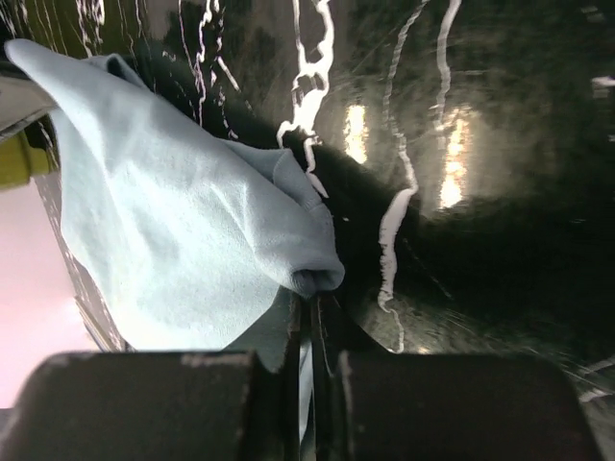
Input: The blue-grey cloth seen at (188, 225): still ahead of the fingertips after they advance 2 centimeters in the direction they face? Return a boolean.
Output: true
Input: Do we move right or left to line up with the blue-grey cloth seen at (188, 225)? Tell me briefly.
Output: Left!
